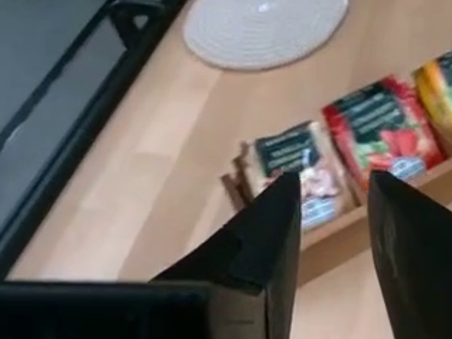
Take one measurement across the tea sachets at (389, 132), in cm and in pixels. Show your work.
Physical span ≈ 6.9 cm
Endpoints: (341, 154), (424, 117)
Span in pixels = √((424 - 341)² + (154 - 117)²) = 91 px
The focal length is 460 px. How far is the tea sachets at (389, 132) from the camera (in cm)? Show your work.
Distance = focal length × physical span / span in pixels = 460 × 6.9 / 91 = 34.9 cm
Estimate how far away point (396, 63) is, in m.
0.46
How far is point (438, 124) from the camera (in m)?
0.34
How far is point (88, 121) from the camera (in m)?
0.46
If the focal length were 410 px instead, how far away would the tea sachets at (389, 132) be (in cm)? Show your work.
Distance = focal length × physical span / span in pixels = 410 × 6.9 / 91 = 31.1 cm
